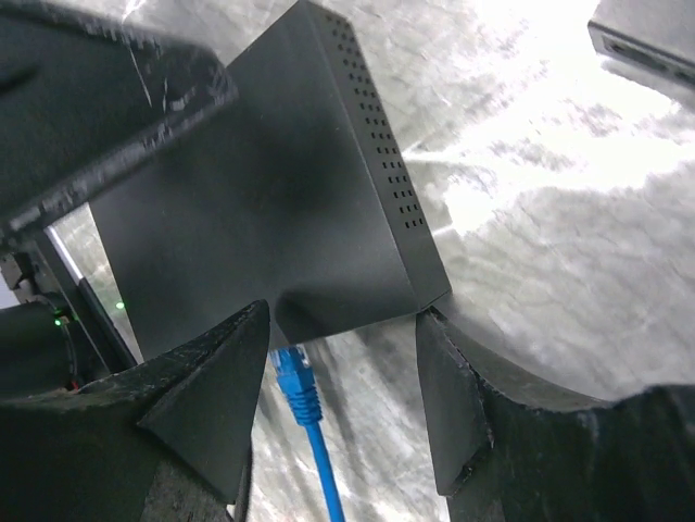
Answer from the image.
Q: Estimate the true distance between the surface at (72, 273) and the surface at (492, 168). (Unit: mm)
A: 290 millimeters
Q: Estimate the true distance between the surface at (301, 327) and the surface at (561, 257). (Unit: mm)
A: 87 millimeters
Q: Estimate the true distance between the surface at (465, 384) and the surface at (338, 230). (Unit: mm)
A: 68 millimeters
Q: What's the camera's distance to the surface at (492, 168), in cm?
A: 12.9 centimeters
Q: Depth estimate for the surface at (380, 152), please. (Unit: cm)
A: 13.2 centimeters
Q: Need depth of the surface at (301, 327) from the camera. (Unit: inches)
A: 5.9 inches
